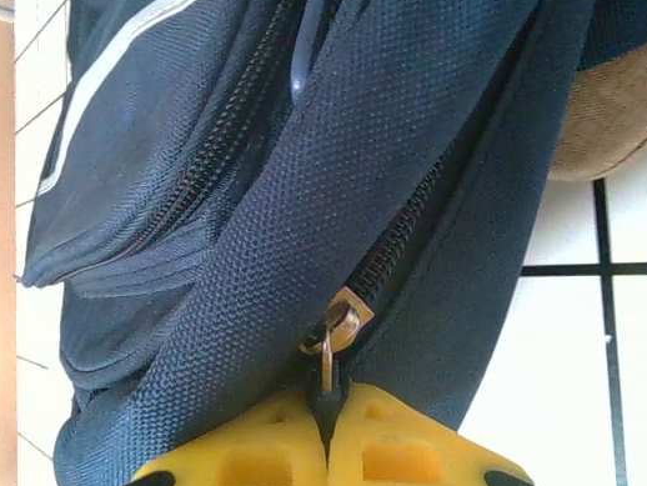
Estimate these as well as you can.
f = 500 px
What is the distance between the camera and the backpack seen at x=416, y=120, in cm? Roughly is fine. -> Somewhere near 8 cm.
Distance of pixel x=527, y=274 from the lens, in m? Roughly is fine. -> Its depth is about 0.18 m.
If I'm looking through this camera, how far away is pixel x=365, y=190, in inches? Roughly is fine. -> About 3 in from the camera.
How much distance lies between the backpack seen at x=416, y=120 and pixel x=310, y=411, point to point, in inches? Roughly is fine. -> Approximately 2 in.
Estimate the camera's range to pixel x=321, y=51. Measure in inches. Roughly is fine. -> Roughly 4 in from the viewpoint.
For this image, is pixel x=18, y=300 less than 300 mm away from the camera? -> no
